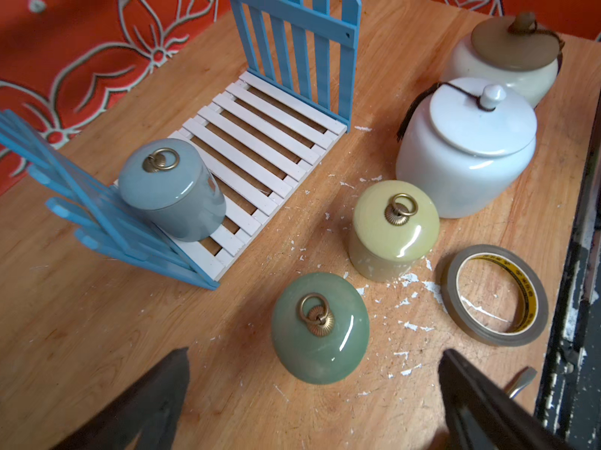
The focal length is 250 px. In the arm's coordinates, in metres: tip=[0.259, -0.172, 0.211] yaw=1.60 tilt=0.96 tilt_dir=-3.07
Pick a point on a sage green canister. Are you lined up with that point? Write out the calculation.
Sage green canister: at (319, 321)
Where the gripper would land if it went straight down: (319, 361)
Offset right in the image ≈ 0.001 m
Offset up in the image ≈ 0.025 m
Image right, in the arm's axes = (cos(yaw), sin(yaw)) = (cos(1.60), sin(1.60)) = (-0.029, 1.000)
Image up, in the arm's axes = (-sin(yaw), cos(yaw)) = (-1.000, -0.029)
Move = offset right · image right + offset up · image up = 0.001 · (-0.029, 1.000) + 0.025 · (-1.000, -0.029) = (-0.025, 0.000) m
Target = tip + move = (0.259, -0.172) + (-0.025, 0.000) = (0.234, -0.172) m
Length of the move = √((-0.025)² + 0.000²) = 0.025 m
Lined up (within 0.02 m)? 0.025 ≥ 0.02, so no
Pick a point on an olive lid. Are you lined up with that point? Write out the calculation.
Olive lid: at (510, 41)
Where the gripper would land if it went straight down: (319, 361)
Offset right in the image ≈ 0.235 m
Offset up in the image ≈ 0.314 m
Image right, in the arm's axes = (cos(yaw), sin(yaw)) = (cos(1.60), sin(1.60)) = (-0.029, 1.000)
Image up, in the arm's axes = (-sin(yaw), cos(yaw)) = (-1.000, -0.029)
Move = offset right · image right + offset up · image up = 0.235 · (-0.029, 1.000) + 0.314 · (-1.000, -0.029) = (-0.321, 0.226) m
Target = tip + move = (0.259, -0.172) + (-0.321, 0.226) = (-0.062, 0.054) m
Length of the move = √((-0.321)² + 0.226²) = 0.393 m
Lined up (within 0.02 m)? 0.393 ≥ 0.02, so no
